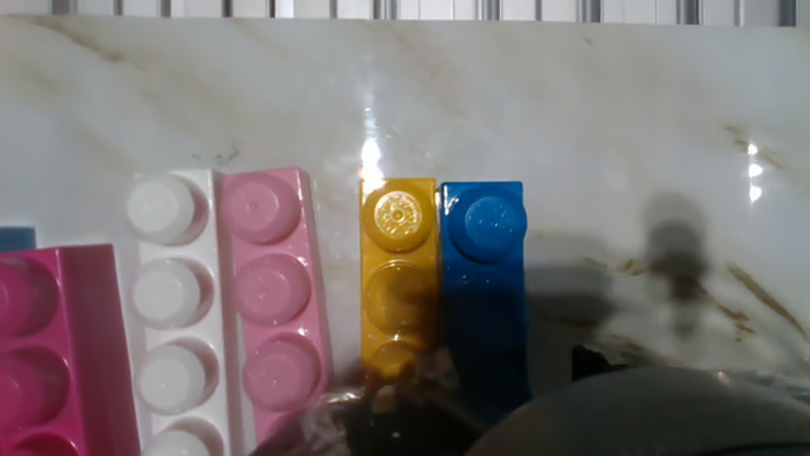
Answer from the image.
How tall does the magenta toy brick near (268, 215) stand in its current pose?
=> Approximately 1.5 inches
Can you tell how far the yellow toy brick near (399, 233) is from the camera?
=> Approximately 8.4 inches
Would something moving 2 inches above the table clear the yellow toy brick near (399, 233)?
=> Yes
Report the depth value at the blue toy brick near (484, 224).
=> Approximately 7.9 inches
